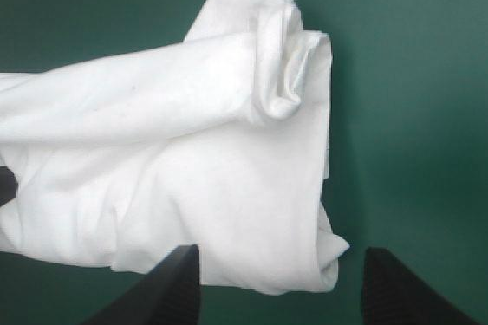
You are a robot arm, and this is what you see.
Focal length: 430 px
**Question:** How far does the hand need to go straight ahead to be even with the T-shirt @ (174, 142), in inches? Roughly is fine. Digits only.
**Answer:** 5

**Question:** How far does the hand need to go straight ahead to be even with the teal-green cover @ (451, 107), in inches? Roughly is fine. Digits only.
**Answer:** 4

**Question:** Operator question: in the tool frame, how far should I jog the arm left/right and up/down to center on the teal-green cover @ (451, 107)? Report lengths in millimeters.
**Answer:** right: 82 / up: 27

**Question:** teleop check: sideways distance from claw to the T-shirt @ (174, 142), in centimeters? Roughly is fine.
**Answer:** left: 6

